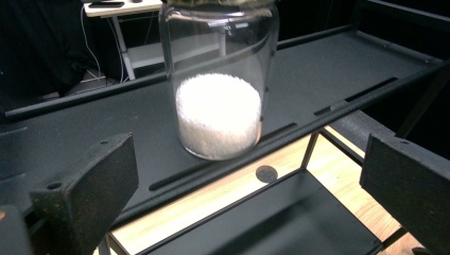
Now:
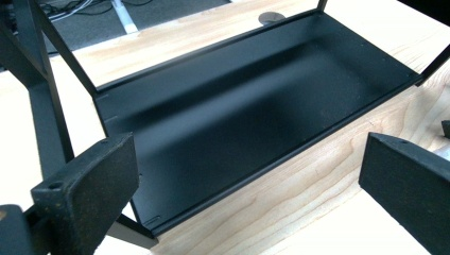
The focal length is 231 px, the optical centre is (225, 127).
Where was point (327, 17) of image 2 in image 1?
[309, 175]
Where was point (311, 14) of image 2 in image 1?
[297, 173]
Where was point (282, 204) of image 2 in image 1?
out of view
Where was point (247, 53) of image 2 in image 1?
[247, 217]
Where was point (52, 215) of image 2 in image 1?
on the gripper
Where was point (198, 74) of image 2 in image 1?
[210, 241]
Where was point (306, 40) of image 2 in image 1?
[293, 202]
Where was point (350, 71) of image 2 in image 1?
[327, 237]
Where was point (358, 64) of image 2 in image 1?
[333, 228]
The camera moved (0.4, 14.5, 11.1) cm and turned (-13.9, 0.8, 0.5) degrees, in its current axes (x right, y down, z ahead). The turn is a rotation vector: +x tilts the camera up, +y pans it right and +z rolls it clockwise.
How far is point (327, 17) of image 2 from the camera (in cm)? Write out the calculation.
Match in image 1: (309, 175)
Lens distortion: small
Without the rotation = (309, 175) rotated by (13.9, -0.8, -0.5) degrees = (304, 117)
Disparity in y = 117 - 17 = 100 px
Pixels from centre = 117 - 127 = -10 px
Depth = (focal length · move down - pixels from centre · move ahead) / disparity = (231 · 14.5 - (-10) · 11.1) / 100 = (3349.5 - (-111)) / 100 = 3460.5 / 100 = 34.6 cm
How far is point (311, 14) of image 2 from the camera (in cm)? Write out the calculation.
Match in image 1: (297, 173)
Lens distortion: small
Without the rotation = (297, 173) rotated by (13.9, -0.8, -0.5) degrees = (292, 116)
Disparity in y = 116 - 14 = 102 px
Pixels from centre = 116 - 127 = -11 px
Depth = (focal length · move down - pixels from centre · move ahead) / disparity = (231 · 14.5 - (-11) · 11.1) / 102 = (3349.5 - (-122.1)) / 102 = 3471.6 / 102 = 34.0 cm
